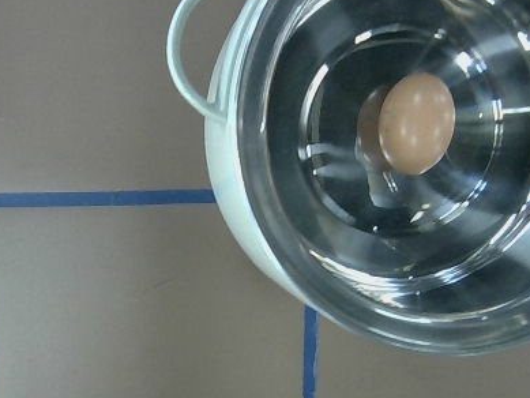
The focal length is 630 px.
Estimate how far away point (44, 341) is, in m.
0.450
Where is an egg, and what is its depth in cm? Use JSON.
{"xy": [416, 115], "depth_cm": 36.9}
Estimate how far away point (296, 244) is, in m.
0.326
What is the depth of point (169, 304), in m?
0.453
